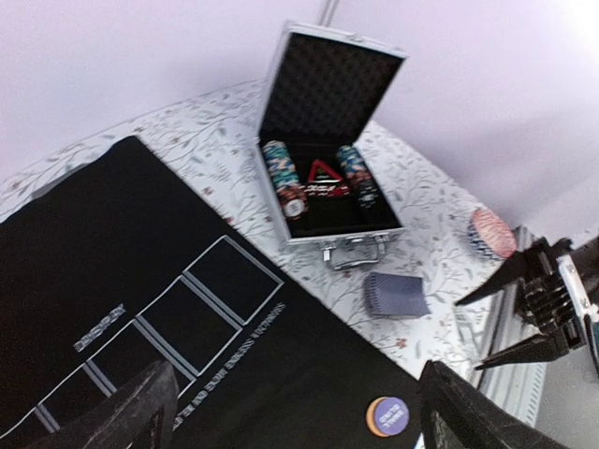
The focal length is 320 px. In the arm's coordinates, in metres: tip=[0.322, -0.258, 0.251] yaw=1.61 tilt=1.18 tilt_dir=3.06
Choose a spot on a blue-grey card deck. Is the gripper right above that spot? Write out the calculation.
Blue-grey card deck: at (394, 295)
Spot straight below the gripper: (226, 425)
Error right in the image ≈ 0.200 m
Error up in the image ≈ 0.168 m
Image right, in the arm's axes = (cos(yaw), sin(yaw)) = (cos(1.61), sin(1.61)) = (-0.039, 0.999)
Image up, in the arm's axes = (-sin(yaw), cos(yaw)) = (-0.999, -0.039)
Move = error right × image right + error up × image up = 0.200 × (-0.039, 0.999) + 0.168 × (-0.999, -0.039) = (-0.176, 0.193) m
Target = tip + move = (0.322, -0.258) + (-0.176, 0.193) = (0.146, -0.065) m
Distance to move = √((-0.176)² + 0.193²) = 0.261 m
Lined up (within 0.02 m)? 0.261 ≥ 0.02, so no
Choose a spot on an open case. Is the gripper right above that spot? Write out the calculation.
Open case: at (322, 192)
Spot straight below the gripper: (226, 425)
Error right in the image ≈ 0.109 m
Error up in the image ≈ 0.343 m
Image right, in the arm's axes = (cos(yaw), sin(yaw)) = (cos(1.61), sin(1.61)) = (-0.039, 0.999)
Image up, in the arm's axes = (-sin(yaw), cos(yaw)) = (-0.999, -0.039)
Move = error right × image right + error up × image up = 0.109 × (-0.039, 0.999) + 0.343 × (-0.999, -0.039) = (-0.347, 0.096) m
Target = tip + move = (0.322, -0.258) + (-0.347, 0.096) = (-0.025, -0.162) m
Distance to move = √((-0.347)² + 0.096²) = 0.360 m
Lined up (within 0.02 m)? 0.360 ≥ 0.02, so no
